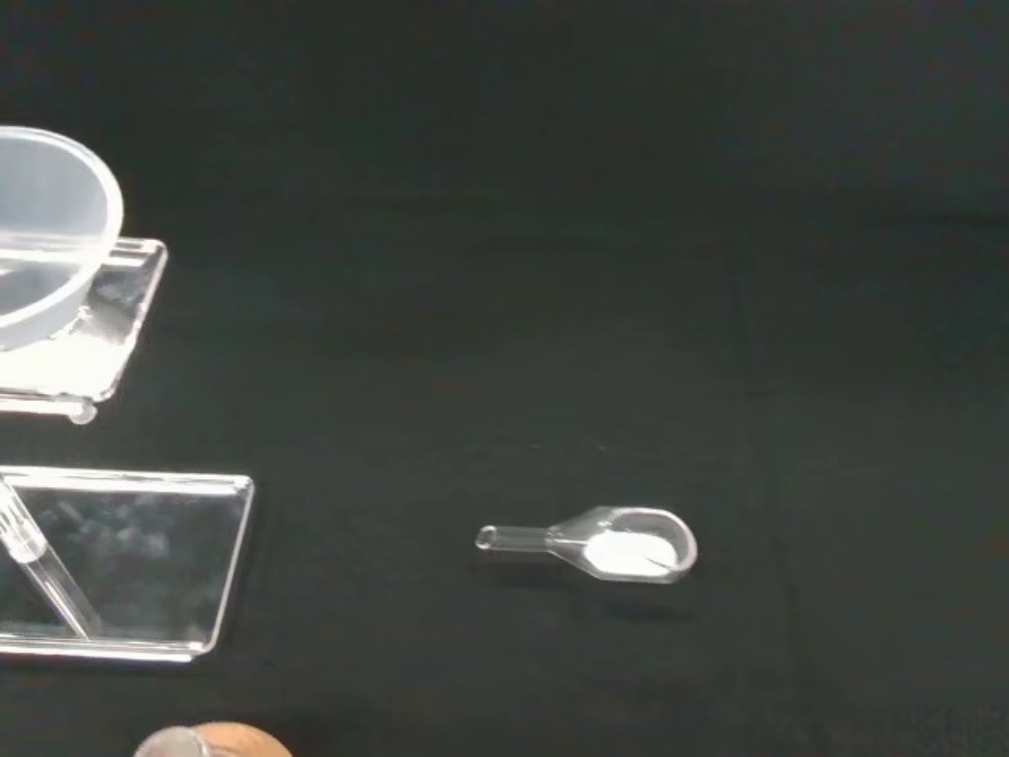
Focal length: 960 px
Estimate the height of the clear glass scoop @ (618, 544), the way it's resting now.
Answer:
Its top is 0.016 m up.
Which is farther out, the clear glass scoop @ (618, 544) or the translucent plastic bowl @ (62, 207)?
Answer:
The clear glass scoop is further away.
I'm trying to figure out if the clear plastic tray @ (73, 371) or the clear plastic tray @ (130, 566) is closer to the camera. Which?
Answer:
The clear plastic tray @ (73, 371) is nearer the lens.
